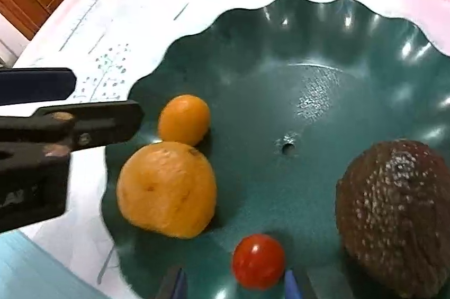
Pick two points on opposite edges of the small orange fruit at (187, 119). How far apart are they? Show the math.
Actual size ≈ 3.1 cm
Endpoints: (160, 115), (209, 123)
Size in the image = sqrt((209 - 160)^2 + (123 - 115)^2) = 50 px
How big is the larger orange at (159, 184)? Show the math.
Actual size ≈ 5.2 cm
Endpoints: (119, 173), (215, 201)
Size in the image = sqrt((215 - 119)^2 + (201 - 173)^2) = 100 px
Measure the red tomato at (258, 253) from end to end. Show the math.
Actual size ≈ 2.7 cm
Endpoints: (255, 288), (261, 234)
Size in the image = sqrt((261 - 255)^2 + (288 - 234)^2) = 54 px
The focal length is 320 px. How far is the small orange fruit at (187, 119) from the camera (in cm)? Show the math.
Distance from the camera = focal length * actual size / size in the image = 320 * 3.1 / 50 = 19.8 cm
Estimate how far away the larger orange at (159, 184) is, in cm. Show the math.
Distance from the camera = focal length * actual size / size in the image = 320 * 5.2 / 100 = 16.6 cm
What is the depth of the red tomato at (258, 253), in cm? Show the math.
Distance from the camera = focal length * actual size / size in the image = 320 * 2.7 / 54 = 16.0 cm
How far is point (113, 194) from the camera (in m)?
0.192
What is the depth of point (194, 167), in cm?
16.0
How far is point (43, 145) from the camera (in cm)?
8.0
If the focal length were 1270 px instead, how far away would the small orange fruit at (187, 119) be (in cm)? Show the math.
Distance from the camera = focal length * actual size / size in the image = 1270 * 3.1 / 50 = 78.7 cm
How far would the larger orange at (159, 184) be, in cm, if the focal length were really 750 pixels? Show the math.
Distance from the camera = focal length * actual size / size in the image = 750 * 5.2 / 100 = 39.0 cm
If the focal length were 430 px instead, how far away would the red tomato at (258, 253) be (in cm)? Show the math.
Distance from the camera = focal length * actual size / size in the image = 430 * 2.7 / 54 = 21.5 cm
